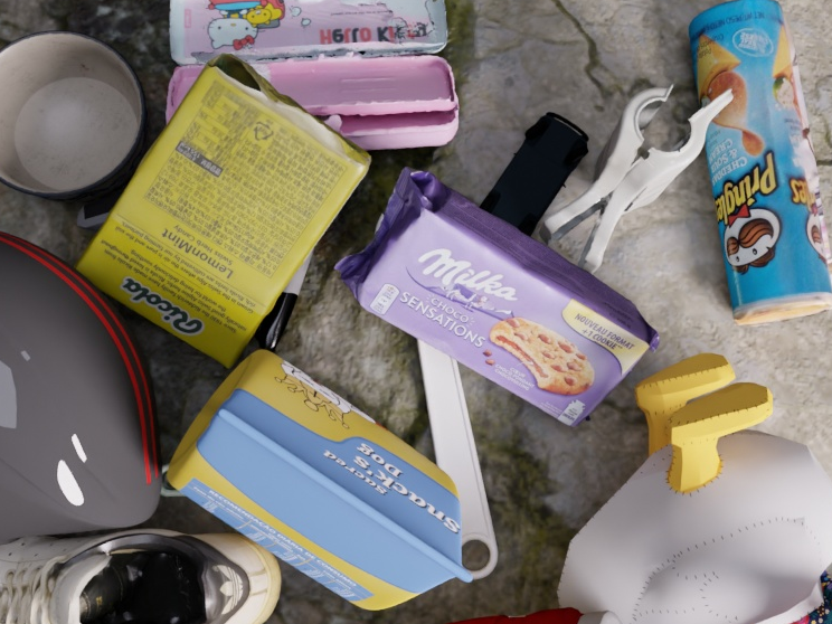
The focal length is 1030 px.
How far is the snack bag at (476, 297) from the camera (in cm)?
68.7
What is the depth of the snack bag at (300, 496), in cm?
60.0
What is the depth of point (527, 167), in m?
0.728
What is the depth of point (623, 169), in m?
0.663
